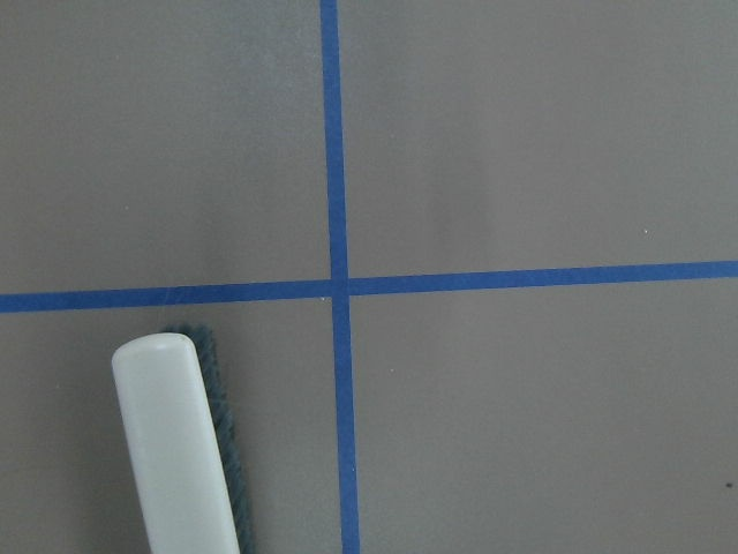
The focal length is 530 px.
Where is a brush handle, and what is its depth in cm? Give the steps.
Position in the image: (170, 433)
Edge pixels: (130, 457), (216, 439)
Size in the image = √((216 - 130)² + (457 - 439)²) = 88 px
True size ≈ 3.8 cm
Depth = focal length · true size / size in the image = 530 · 3.8 / 88 = 22.9 cm
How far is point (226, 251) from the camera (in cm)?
29.5
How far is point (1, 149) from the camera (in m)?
0.29
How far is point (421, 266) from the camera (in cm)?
30.5
